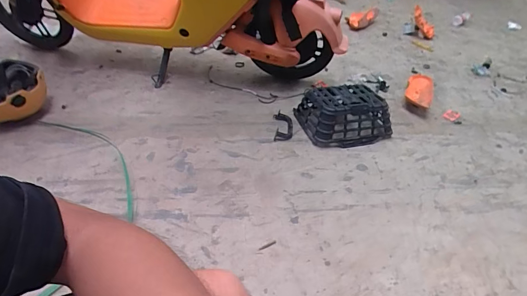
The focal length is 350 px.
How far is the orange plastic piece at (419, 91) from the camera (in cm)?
155.0
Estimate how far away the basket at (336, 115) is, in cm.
126.8
